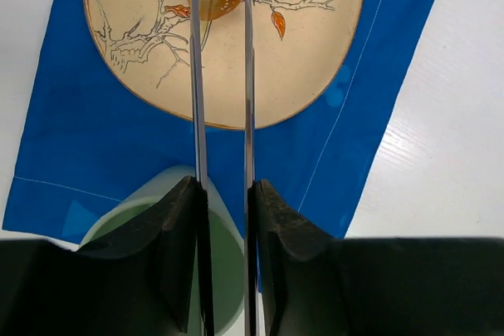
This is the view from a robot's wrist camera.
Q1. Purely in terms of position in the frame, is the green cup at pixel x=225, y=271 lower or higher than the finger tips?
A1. The green cup at pixel x=225, y=271 is lower in the frame.

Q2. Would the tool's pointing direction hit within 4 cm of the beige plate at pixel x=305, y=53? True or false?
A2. False

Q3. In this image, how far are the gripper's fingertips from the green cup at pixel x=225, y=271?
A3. Close to 4.9 cm.

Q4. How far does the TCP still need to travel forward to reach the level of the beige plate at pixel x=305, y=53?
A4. Around 13.9 cm to go.

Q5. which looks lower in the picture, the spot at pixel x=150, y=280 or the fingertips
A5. In the picture, the spot at pixel x=150, y=280 appears lower than the fingertips.

